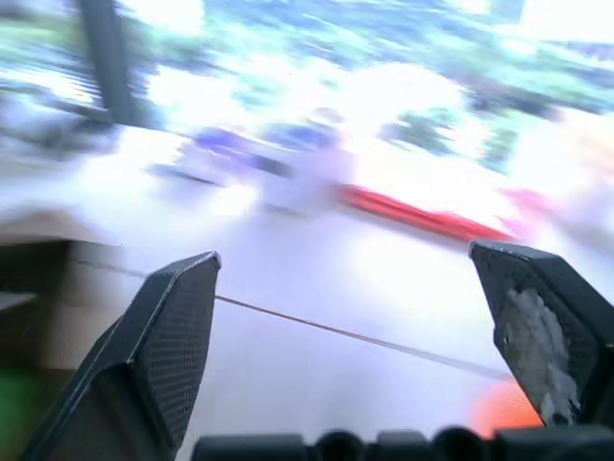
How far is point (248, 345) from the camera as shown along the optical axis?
0.941 ft

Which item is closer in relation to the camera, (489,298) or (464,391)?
(489,298)

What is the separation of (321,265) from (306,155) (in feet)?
0.470

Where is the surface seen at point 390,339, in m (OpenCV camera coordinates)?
(0.071, 0.086, 0.299)

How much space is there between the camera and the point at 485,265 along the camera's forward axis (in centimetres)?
9.3

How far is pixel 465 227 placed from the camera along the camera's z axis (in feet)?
1.401

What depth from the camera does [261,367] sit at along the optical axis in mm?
270

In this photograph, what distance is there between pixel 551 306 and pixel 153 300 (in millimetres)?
73

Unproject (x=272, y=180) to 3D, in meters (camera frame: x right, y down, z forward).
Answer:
(-0.034, -0.059, 0.441)

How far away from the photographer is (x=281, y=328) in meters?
0.302

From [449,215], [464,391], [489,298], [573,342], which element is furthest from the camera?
[449,215]

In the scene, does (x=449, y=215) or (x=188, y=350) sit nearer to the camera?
(x=188, y=350)

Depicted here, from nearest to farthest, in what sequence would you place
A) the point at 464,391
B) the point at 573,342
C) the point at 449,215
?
the point at 573,342 < the point at 464,391 < the point at 449,215

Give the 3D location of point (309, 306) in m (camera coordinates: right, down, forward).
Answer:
(0.006, 0.065, 0.325)

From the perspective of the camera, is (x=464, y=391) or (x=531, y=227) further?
(x=531, y=227)

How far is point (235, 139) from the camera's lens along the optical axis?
0.448 meters

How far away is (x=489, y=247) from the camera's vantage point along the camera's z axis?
0.296ft

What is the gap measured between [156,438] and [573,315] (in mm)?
75

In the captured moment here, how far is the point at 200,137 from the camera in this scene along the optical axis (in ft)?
1.704

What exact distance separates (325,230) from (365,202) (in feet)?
0.236

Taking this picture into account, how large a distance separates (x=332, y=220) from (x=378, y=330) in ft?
0.560

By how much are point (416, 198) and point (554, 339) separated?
0.414m

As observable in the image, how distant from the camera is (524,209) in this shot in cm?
48.0
